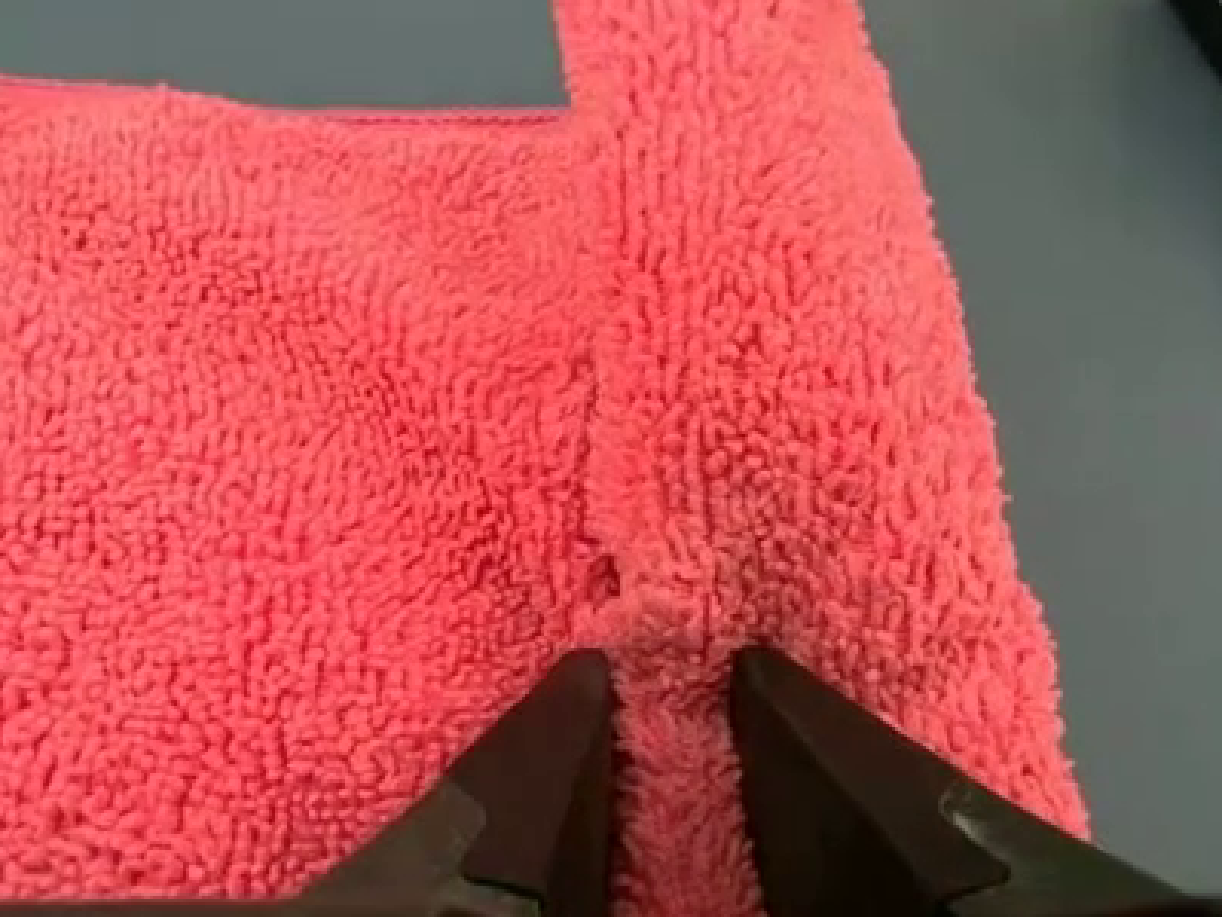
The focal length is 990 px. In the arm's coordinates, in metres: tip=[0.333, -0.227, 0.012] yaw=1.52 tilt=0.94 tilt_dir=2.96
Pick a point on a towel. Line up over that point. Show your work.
Towel: at (661, 594)
Spot straight below the gripper: (671, 700)
Gap right in the picture ≈ -0.003 m
Gap up in the picture ≈ 0.008 m
Picture right, in the arm's axes = (cos(yaw), sin(yaw)) = (cos(1.52), sin(1.52)) = (0.051, 0.999)
Picture up, in the arm's axes = (-sin(yaw), cos(yaw)) = (-0.999, 0.051)
Move = gap right × picture right + gap up × picture up = -0.003 × (0.051, 0.999) + 0.008 × (-0.999, 0.051) = (-0.008, -0.003) m
New position = tip + move = (0.333, -0.227) + (-0.008, -0.003) = (0.325, -0.230) m
Length of the move = √((-0.008)² + (-0.003)²) = 0.009 m
Already lined up (within 0.02 m)? 0.009 < 0.02, so yes
